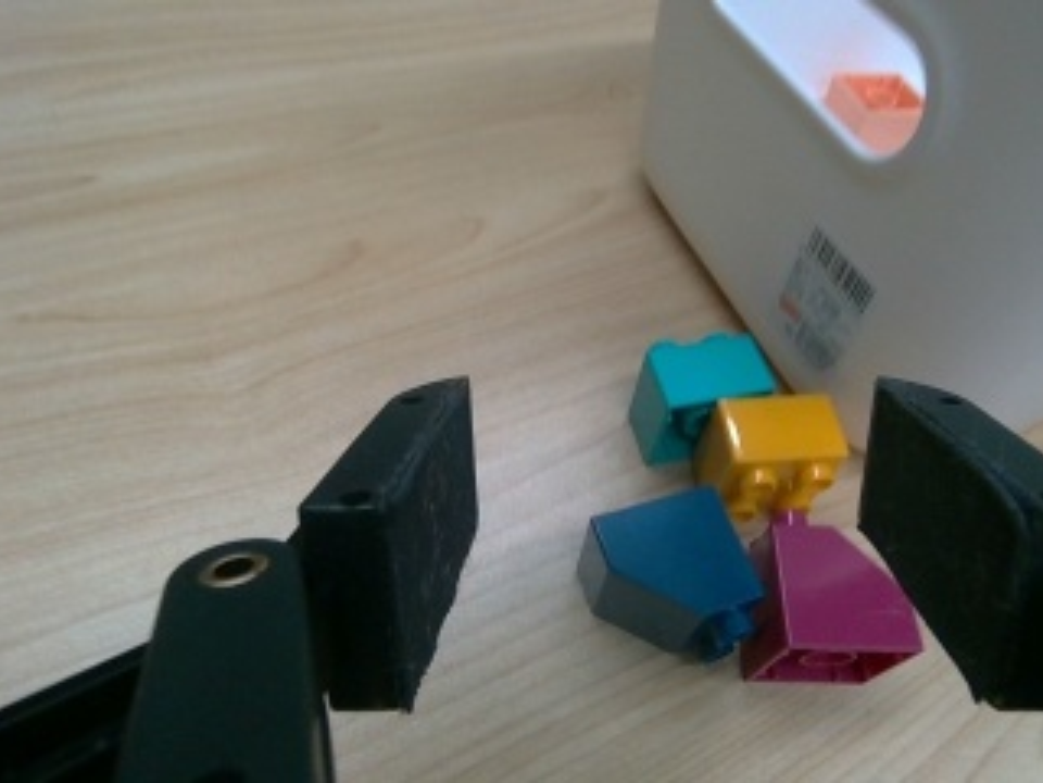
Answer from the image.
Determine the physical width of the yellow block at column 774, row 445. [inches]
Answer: I'd say 1.6 in.
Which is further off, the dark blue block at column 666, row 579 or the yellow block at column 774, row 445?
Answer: The farther one is the yellow block.
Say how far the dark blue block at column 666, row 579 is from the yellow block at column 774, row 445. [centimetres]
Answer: About 4.7 cm apart.
